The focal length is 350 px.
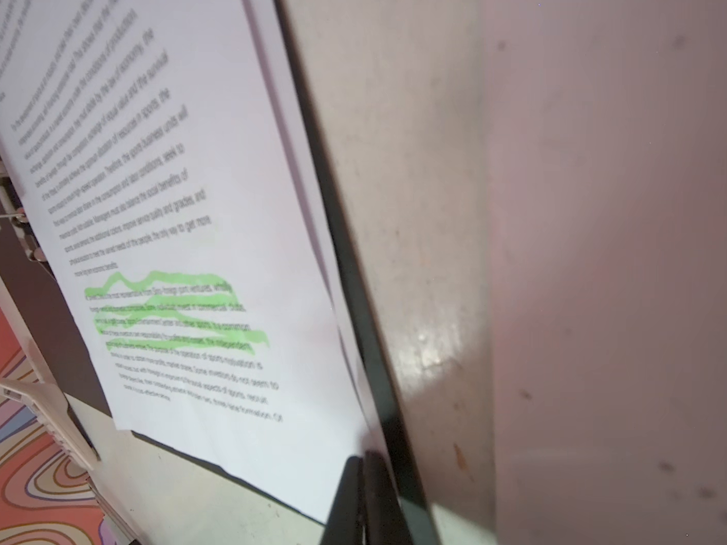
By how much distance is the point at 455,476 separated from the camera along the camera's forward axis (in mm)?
82

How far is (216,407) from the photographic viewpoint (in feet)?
0.48

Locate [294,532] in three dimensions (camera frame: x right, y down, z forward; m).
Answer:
(-0.030, 0.107, 0.149)

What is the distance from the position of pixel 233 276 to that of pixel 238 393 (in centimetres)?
5.0

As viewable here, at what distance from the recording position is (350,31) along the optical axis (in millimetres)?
60

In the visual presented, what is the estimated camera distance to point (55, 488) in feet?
1.91

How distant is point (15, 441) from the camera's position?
548 millimetres

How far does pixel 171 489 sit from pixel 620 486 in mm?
294

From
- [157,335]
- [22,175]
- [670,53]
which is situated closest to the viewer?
[670,53]

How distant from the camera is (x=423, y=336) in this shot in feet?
0.24

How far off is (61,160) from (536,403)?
196mm

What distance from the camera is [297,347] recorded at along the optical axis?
0.328 ft

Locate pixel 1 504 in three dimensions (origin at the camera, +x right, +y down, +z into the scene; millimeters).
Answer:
(-568, 342, 534)

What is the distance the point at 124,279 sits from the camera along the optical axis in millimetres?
154

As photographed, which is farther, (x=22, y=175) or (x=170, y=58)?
(x=22, y=175)

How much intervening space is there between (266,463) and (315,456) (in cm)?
3.7

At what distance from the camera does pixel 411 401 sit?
83mm

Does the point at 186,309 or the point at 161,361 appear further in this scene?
the point at 161,361

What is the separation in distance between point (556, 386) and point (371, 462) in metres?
0.05

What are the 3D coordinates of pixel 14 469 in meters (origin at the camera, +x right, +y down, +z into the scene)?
(-0.559, 0.297, 0.547)

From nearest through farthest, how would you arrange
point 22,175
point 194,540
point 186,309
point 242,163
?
1. point 242,163
2. point 186,309
3. point 22,175
4. point 194,540

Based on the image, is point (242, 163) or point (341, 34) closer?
point (341, 34)
